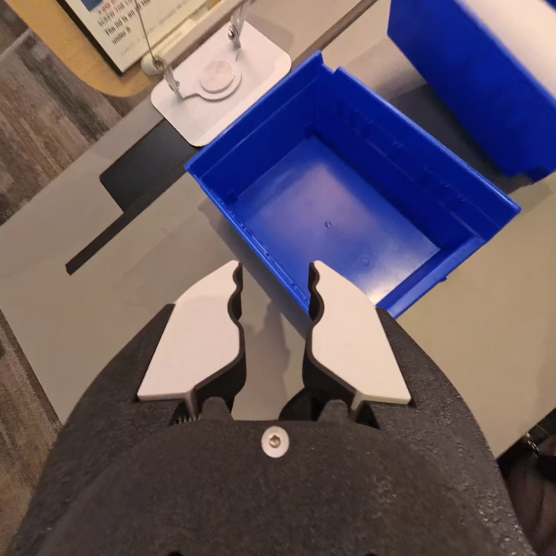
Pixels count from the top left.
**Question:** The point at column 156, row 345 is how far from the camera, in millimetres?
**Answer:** I'd estimate 75 mm.

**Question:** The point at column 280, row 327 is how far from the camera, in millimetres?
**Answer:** I'd estimate 332 mm.

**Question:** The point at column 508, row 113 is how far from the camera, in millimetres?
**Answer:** I'd estimate 241 mm.

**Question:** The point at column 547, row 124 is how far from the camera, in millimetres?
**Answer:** I'd estimate 218 mm.

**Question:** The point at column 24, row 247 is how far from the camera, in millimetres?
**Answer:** I'd estimate 418 mm.

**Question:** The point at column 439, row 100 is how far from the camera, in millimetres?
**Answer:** I'd estimate 351 mm.

